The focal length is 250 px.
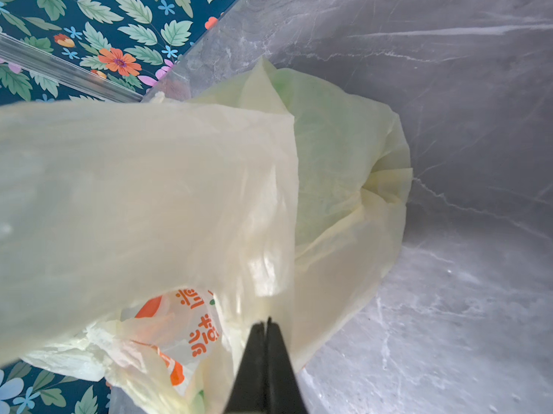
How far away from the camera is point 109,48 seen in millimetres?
508

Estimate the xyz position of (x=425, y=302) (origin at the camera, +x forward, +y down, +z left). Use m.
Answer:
(0.185, 0.062, -0.103)

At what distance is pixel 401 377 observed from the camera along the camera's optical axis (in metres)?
0.191

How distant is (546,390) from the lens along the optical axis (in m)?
0.147

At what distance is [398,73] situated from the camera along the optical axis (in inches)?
8.39

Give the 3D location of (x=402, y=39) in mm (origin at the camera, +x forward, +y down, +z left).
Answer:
(213, -135, -107)

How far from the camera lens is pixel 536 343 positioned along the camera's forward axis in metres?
0.151

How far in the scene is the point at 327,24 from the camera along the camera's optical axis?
0.873ft

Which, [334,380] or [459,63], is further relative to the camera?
[334,380]

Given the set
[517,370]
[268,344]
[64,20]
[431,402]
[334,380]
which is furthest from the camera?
[64,20]

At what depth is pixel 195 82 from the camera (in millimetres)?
439

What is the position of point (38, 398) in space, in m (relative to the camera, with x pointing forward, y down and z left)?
(0.498, 0.361, 0.483)

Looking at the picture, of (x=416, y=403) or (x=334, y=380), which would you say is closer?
(x=416, y=403)

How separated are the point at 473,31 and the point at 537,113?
0.072 metres

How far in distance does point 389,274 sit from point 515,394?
0.084 metres

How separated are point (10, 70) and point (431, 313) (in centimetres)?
82.2

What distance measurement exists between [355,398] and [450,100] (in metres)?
0.225

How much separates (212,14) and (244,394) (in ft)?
1.793

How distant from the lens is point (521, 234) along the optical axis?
0.518 ft

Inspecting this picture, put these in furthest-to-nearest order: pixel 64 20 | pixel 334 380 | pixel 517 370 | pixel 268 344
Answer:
pixel 64 20 > pixel 334 380 > pixel 517 370 > pixel 268 344

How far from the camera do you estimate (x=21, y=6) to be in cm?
41.2

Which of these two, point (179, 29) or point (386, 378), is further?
point (179, 29)

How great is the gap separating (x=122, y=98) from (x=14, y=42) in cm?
21.8
